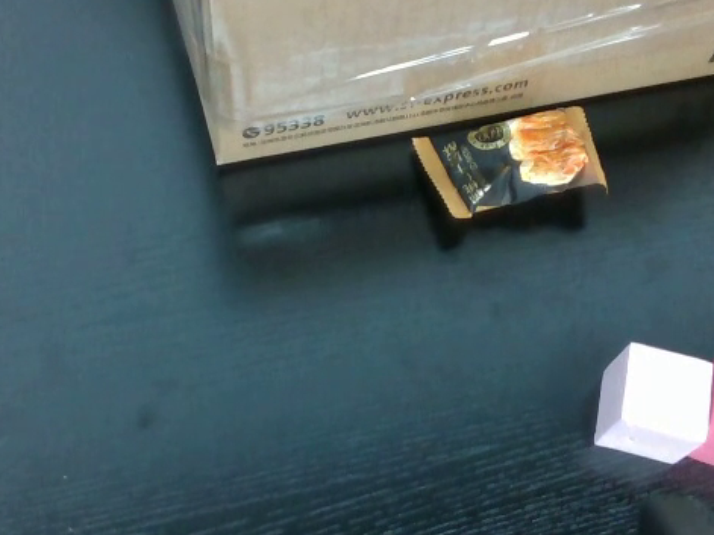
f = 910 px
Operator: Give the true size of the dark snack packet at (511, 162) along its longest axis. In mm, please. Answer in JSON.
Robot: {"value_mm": 82}
